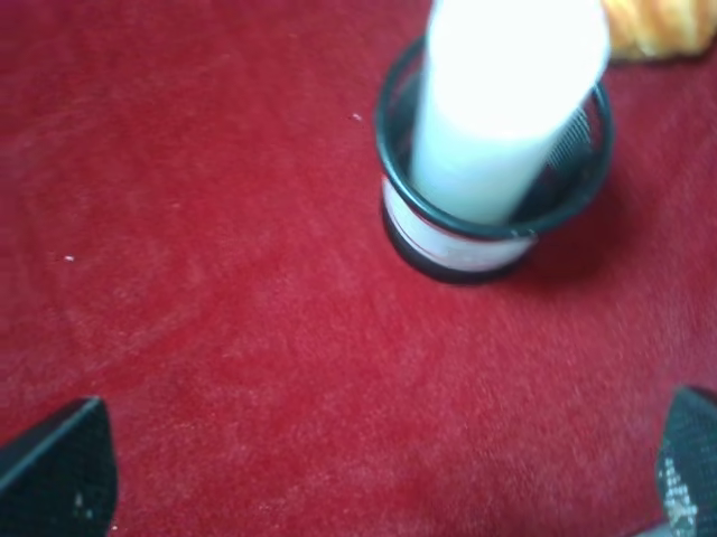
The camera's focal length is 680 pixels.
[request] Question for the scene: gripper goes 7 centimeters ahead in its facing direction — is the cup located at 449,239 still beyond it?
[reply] Yes
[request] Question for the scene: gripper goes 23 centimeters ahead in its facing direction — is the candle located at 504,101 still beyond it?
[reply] No
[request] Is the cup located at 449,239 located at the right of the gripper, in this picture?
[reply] Yes
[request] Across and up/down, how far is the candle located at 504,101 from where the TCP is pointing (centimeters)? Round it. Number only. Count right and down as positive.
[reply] (4, -4)
